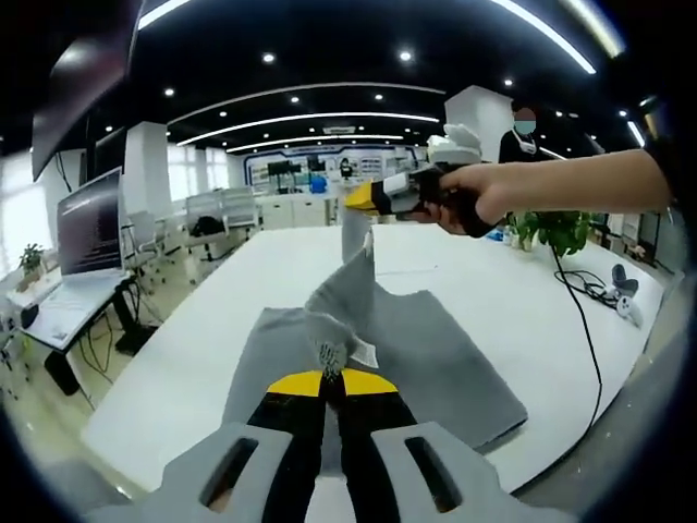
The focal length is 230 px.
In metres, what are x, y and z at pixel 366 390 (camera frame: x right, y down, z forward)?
(0.011, 0.054, 0.088)

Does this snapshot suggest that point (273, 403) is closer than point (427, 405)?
Yes

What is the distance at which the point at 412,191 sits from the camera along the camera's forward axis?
0.25 metres

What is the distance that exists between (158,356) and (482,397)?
21.15 inches

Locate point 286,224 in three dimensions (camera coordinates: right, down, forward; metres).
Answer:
(-0.684, -0.498, 2.817)

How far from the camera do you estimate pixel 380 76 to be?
294.6 cm

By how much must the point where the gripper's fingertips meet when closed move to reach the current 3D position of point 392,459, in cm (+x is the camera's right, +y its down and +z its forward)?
(1.7, 0.3, -7.9)

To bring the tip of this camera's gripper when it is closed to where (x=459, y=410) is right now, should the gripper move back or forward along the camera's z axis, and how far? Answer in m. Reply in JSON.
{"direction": "forward", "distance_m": 0.097}

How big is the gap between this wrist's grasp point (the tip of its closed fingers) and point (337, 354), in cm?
0.1

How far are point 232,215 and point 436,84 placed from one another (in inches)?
159.96

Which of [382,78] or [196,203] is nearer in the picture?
[196,203]

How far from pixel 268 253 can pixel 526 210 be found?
2.630 ft

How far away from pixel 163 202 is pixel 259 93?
266.8 centimetres

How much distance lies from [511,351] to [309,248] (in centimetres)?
72.4

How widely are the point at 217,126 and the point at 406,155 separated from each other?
16.211ft

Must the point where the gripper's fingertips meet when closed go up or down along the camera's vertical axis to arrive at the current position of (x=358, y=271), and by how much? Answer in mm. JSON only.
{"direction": "up", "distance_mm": 45}

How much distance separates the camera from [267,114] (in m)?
4.39

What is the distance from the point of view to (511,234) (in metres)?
0.81

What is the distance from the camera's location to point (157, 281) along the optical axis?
2.36 meters

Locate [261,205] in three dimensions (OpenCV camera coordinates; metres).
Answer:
(-1.012, -0.754, 2.755)

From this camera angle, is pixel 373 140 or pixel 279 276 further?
pixel 373 140

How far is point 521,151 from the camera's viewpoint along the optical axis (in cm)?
115.6

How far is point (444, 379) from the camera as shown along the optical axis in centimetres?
27.3

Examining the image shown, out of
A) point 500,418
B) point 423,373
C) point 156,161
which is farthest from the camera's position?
point 156,161

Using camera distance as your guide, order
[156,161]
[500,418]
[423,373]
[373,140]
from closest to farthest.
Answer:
[500,418]
[423,373]
[156,161]
[373,140]

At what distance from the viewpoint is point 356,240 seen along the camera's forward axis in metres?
0.32

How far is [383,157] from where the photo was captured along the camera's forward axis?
5405 mm
